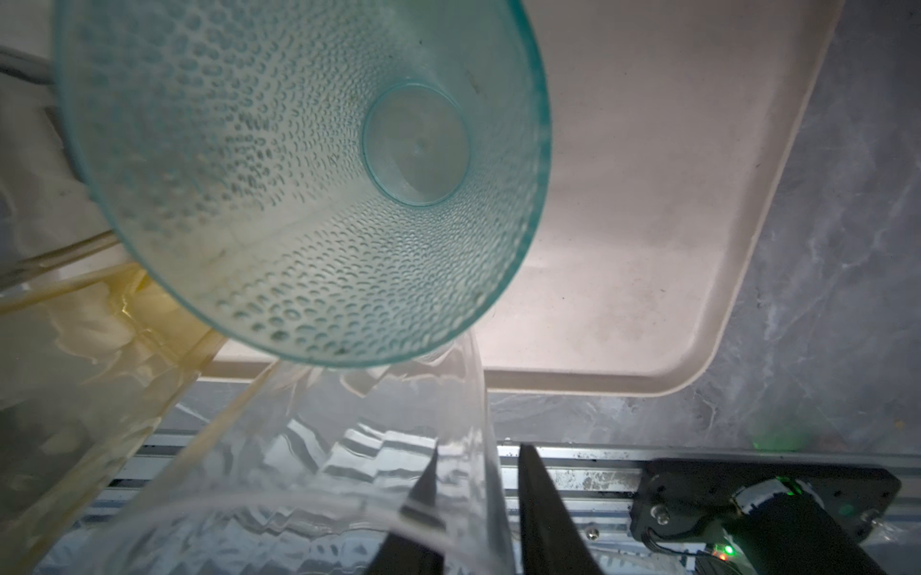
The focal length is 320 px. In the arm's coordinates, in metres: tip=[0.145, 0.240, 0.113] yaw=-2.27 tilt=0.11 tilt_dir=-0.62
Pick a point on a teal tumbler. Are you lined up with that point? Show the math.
Teal tumbler: pixel (404, 188)
Going straight down, the gripper lands at: (477, 461)
Error right in the picture ≈ -0.039 m
Error up in the picture ≈ 0.063 m
Picture right, in the arm's axes = (cos(yaw), sin(yaw)) = (cos(-2.27), sin(-2.27)) = (-0.644, -0.765)
Picture up, in the arm's axes = (-sin(yaw), cos(yaw)) = (0.765, -0.644)
Move = error right * picture right + error up * picture up = -0.039 * (-0.644, -0.765) + 0.063 * (0.765, -0.644) = (0.073, -0.011) m
Target = tip + move = (0.145, 0.240) + (0.073, -0.011) = (0.218, 0.229) m
Distance to move = sqrt(0.073^2 + (-0.011)^2) = 0.074 m
Lined up (within 0.02 m)? 0.074 >= 0.02, so no
